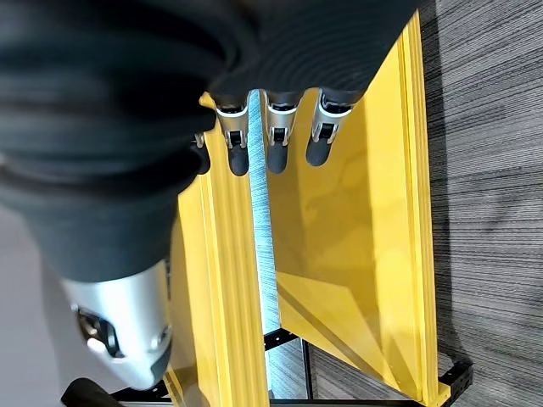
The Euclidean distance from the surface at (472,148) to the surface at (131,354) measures sixty-five centimetres.
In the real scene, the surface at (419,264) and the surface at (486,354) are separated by twenty-nine centimetres, point to point.
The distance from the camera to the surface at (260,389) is twenty-six centimetres.
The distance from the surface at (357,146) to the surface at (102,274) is fifty-two centimetres.
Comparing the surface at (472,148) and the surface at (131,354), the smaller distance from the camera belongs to the surface at (131,354).
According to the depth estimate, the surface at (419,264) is forty-four centimetres from the camera.
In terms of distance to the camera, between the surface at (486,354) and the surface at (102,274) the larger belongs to the surface at (486,354).
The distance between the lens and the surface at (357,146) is fifty-one centimetres.
